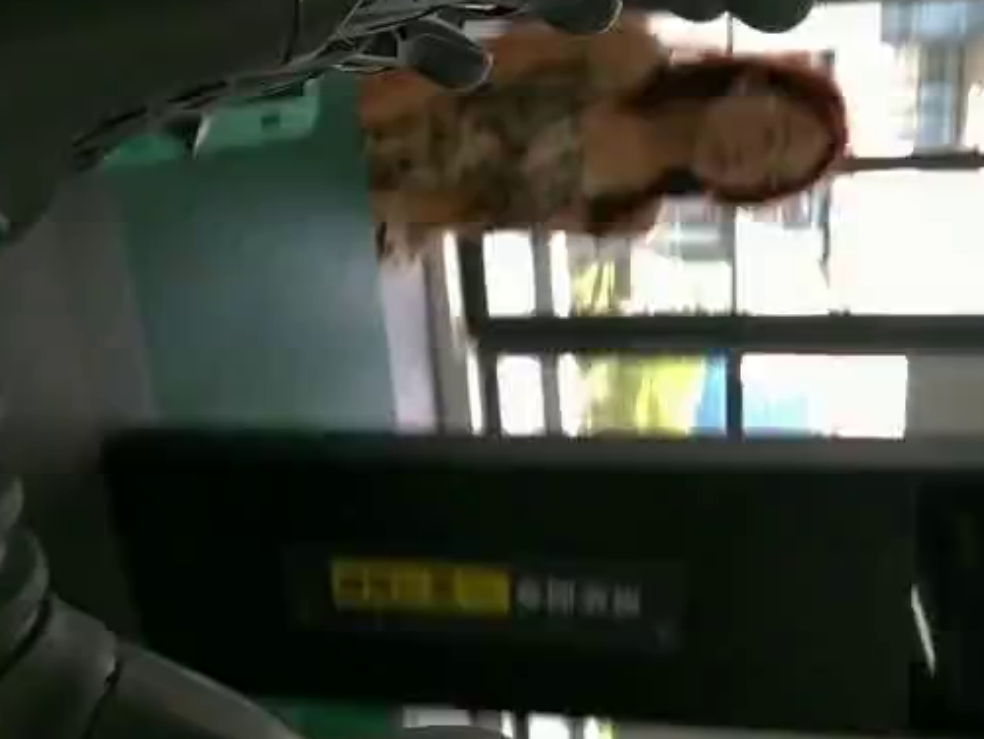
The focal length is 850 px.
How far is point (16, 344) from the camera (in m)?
0.376
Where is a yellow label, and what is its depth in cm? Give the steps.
Pixel: (421, 588)
Opposite edges: (330, 583), (510, 592)
Size in the image = √((510 - 330)² + (592 - 583)²) = 180 px
Actual size ≈ 9.0 cm
Depth = focal length × actual size / size in the image = 850 × 9.0 / 180 = 42.5 cm
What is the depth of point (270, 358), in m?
0.590
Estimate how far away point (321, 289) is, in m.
0.674
